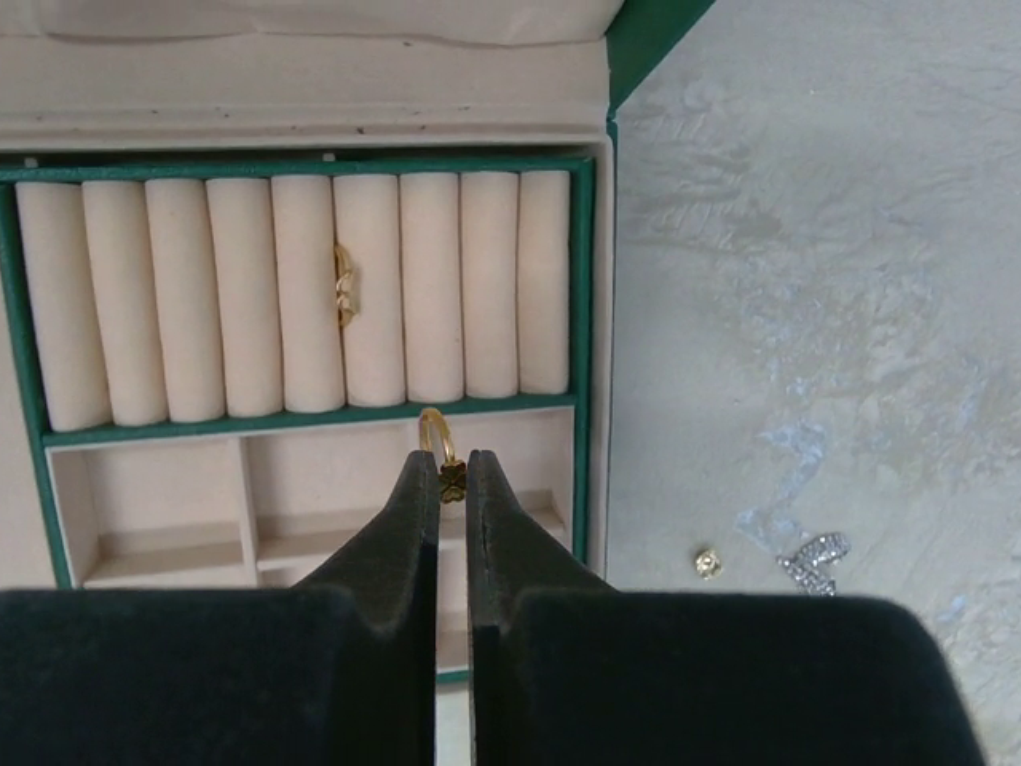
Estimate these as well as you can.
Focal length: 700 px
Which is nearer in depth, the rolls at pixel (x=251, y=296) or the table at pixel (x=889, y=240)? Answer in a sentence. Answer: The rolls are closer to the camera.
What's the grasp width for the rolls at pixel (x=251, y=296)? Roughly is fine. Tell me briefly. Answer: Just about 15 millimetres.
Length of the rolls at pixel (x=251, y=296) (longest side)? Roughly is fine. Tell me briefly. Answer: Somewhere around 61 millimetres.
